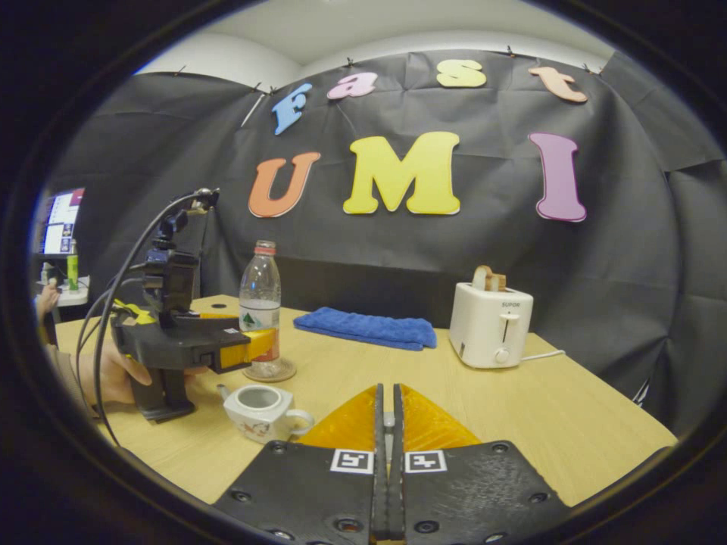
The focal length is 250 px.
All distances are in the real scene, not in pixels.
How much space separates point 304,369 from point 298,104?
4.091 ft

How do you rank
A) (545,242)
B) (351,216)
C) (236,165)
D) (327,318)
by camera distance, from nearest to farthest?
1. (545,242)
2. (327,318)
3. (351,216)
4. (236,165)

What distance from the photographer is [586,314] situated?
1.425ft

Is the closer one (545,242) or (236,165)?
(545,242)

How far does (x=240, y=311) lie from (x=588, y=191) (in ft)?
2.759

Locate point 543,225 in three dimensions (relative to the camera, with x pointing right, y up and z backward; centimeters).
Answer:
(45.4, 14.4, -48.3)

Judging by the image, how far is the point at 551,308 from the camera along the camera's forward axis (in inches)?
19.49

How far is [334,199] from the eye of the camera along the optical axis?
75.4cm

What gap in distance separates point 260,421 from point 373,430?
0.456ft

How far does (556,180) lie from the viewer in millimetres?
440

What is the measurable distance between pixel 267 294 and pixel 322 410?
19.4 cm

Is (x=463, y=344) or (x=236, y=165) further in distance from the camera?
(x=236, y=165)

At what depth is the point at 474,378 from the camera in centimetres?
35.0

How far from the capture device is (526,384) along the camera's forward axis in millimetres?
300

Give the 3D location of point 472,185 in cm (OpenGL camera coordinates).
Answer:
(28.7, 27.4, -56.9)

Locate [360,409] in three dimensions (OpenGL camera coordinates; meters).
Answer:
(-0.004, -0.080, -0.108)

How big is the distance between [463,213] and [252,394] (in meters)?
0.629

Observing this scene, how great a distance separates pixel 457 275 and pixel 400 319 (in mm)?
216

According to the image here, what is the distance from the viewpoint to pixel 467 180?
0.574m

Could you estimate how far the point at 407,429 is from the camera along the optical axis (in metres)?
0.086

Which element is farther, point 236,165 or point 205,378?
point 236,165

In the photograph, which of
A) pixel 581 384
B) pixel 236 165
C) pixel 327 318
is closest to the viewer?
pixel 581 384

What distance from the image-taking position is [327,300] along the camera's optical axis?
75.8cm
